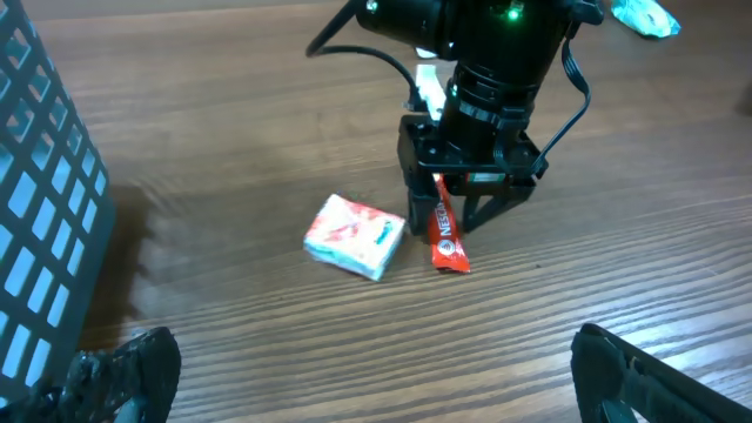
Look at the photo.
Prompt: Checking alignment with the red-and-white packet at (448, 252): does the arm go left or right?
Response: right

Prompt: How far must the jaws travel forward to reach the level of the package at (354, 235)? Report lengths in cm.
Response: 20.3

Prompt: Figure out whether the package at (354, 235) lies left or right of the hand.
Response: left

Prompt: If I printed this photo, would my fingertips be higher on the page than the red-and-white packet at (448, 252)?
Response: no

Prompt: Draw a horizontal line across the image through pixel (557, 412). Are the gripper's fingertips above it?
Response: yes

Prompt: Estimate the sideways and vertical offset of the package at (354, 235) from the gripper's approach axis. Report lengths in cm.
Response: left by 1.9, down by 8.3

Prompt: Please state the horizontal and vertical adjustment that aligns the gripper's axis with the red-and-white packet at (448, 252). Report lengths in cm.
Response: right by 6.1, down by 10.4

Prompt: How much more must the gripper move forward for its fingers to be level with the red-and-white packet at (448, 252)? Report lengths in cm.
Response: 21.1

